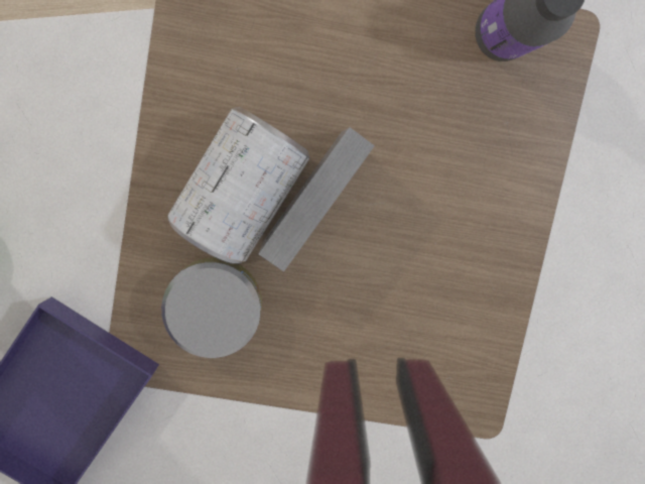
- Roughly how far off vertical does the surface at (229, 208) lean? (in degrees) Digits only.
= 83
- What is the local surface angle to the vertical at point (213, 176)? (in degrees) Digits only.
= 59
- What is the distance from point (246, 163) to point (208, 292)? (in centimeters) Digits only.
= 12
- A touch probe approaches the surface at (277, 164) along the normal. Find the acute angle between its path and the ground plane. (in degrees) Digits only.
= 60
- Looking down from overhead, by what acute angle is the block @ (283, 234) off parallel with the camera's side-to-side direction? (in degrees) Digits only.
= 54
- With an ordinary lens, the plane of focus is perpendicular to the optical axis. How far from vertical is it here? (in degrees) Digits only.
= 81
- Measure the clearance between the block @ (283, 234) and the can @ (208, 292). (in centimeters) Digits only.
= 3
